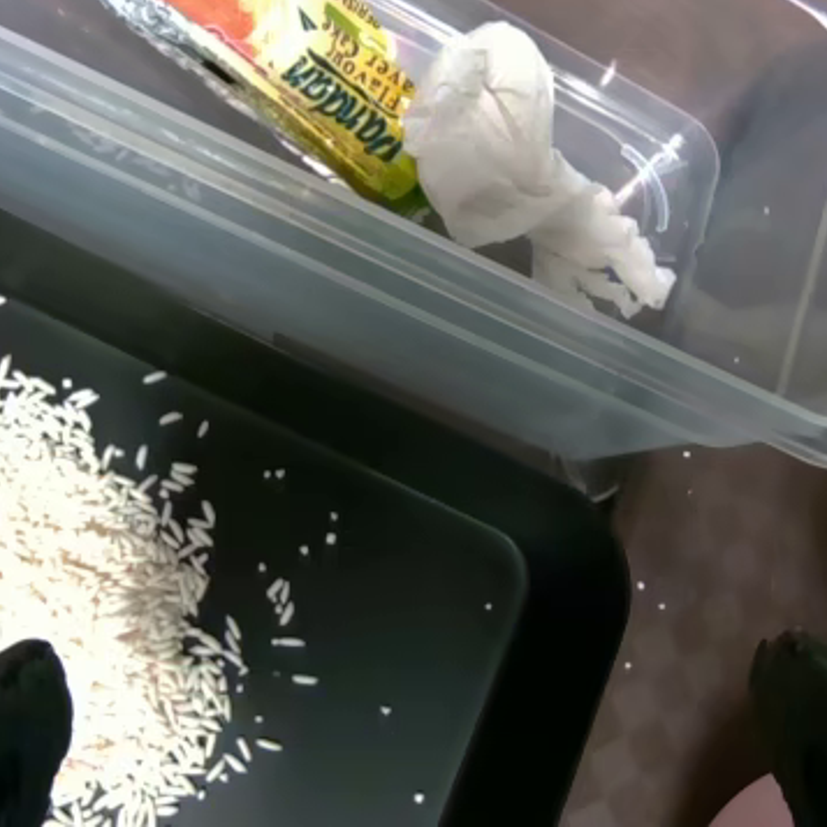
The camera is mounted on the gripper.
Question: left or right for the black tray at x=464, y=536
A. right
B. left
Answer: A. right

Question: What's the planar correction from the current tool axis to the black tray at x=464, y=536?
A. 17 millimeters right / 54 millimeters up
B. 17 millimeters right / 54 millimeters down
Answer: B. 17 millimeters right / 54 millimeters down

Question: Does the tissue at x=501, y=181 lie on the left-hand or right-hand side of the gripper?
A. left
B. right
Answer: B. right

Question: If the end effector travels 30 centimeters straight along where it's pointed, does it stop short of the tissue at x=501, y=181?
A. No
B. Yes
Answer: A. No

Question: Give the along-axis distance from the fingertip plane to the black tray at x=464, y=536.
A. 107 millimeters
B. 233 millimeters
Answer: A. 107 millimeters

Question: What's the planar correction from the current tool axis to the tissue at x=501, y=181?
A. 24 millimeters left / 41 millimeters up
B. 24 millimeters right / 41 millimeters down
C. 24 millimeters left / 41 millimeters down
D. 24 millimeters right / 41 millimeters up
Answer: D. 24 millimeters right / 41 millimeters up

